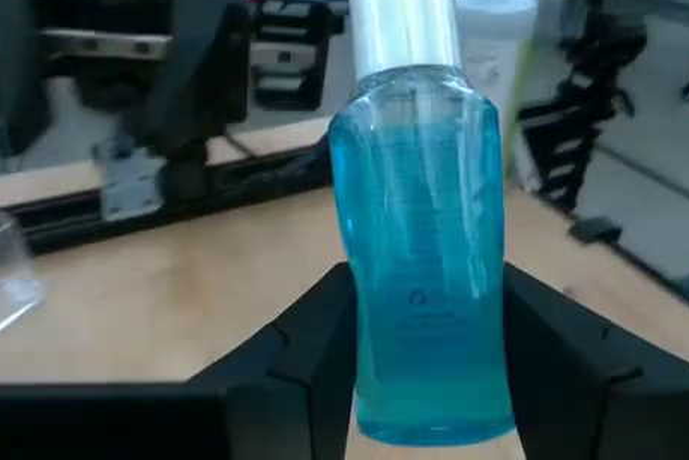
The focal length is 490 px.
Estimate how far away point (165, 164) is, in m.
0.498
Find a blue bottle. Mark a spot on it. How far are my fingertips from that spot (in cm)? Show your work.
Where the fingertips would meet: at (419, 279), depth ≈ 11.0 cm
Blue bottle: at (419, 220), depth ≈ 9.2 cm
Forward = object depth − fingertip depth = 9.2 − 11.0 = -1.8 cm
Right of the fingertips ≈ -0.2 cm
Down from the fingertips ≈ -1.4 cm
Total distance = √(forward² + right² + down²) = √((-1.8)² + (-0.2)² + (-1.4)²) = 2.3 cm
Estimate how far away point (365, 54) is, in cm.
10.1
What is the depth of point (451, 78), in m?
0.098
